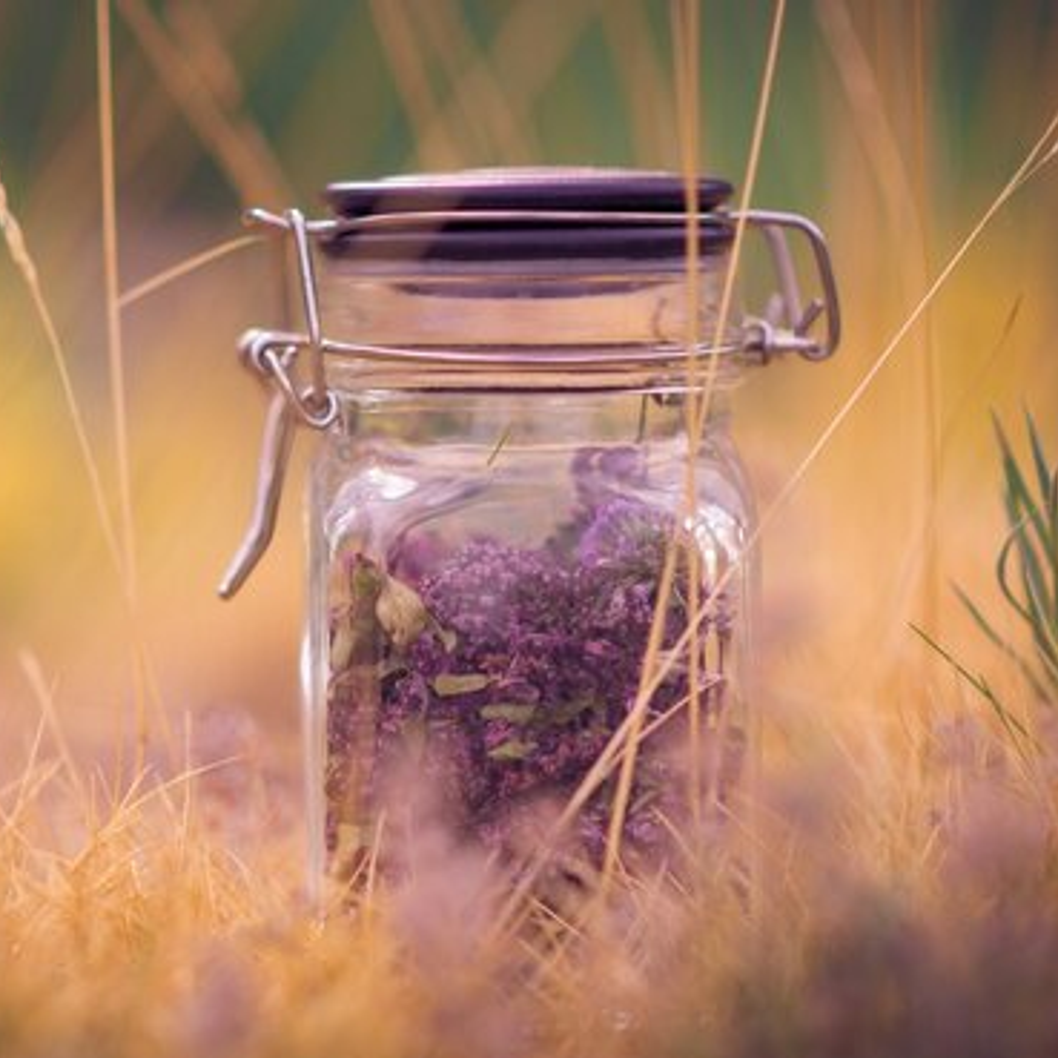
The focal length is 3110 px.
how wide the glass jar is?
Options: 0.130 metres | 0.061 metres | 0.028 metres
0.061 metres
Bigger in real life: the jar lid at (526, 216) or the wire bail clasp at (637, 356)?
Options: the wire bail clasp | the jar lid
the wire bail clasp
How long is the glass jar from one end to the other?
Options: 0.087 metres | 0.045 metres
0.087 metres
